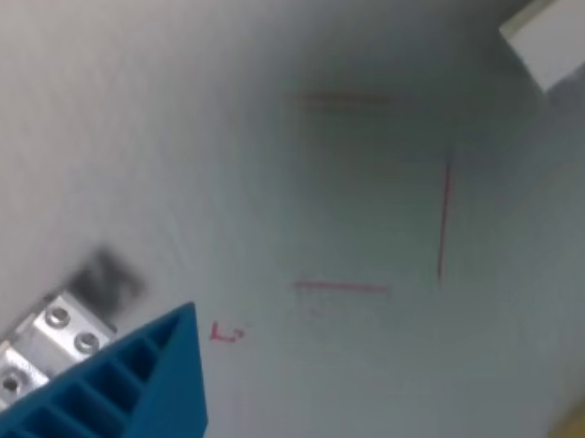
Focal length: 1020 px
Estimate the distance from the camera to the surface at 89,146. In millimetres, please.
Looks like 339 mm.
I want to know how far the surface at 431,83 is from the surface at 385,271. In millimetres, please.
approx 66 mm
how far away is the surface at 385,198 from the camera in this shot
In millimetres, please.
Somewhere near 337 mm.
